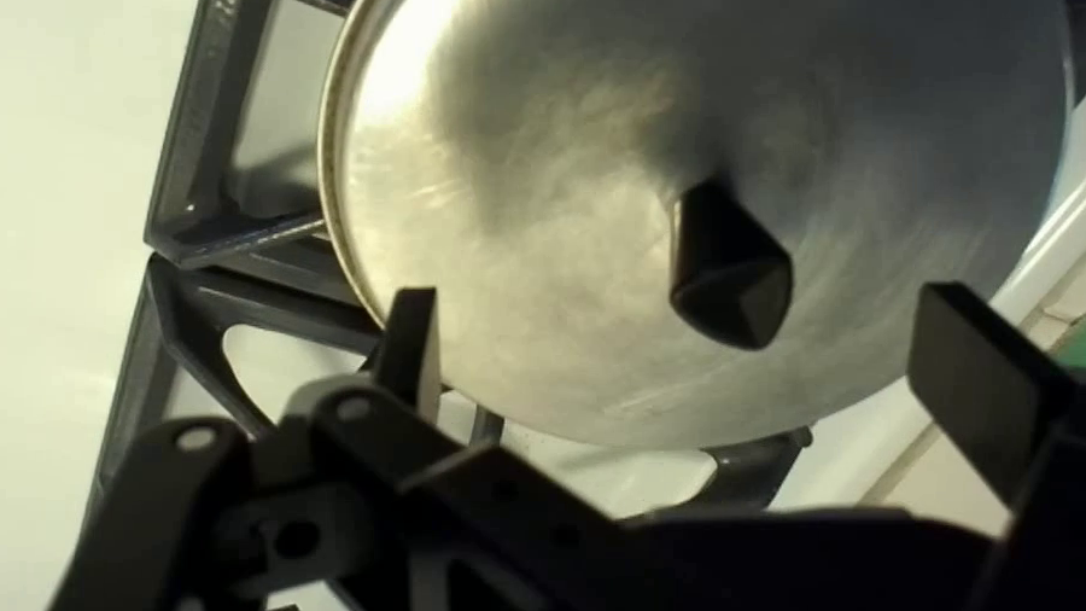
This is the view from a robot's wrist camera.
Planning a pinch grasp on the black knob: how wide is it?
Roughly 2.8 cm
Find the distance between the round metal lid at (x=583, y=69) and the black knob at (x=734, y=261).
Roughly 4.7 cm
